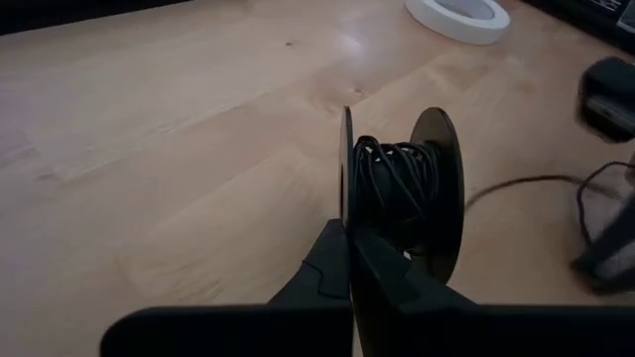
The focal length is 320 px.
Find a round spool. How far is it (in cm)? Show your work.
Pixel: (470, 21)
Opposite edges: (420, 22), (509, 22)
Span in pixels = 509 − 420 = 89 px
Physical span ≈ 9.7 cm
Distance from the camera = focal length × physical span ÷ span in pixels = 320 × 9.7 ÷ 89 = 34.9 cm
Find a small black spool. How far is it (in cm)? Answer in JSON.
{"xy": [440, 237], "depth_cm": 11.8}
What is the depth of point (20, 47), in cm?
19.3
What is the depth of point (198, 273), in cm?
13.3
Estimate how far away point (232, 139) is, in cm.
18.3
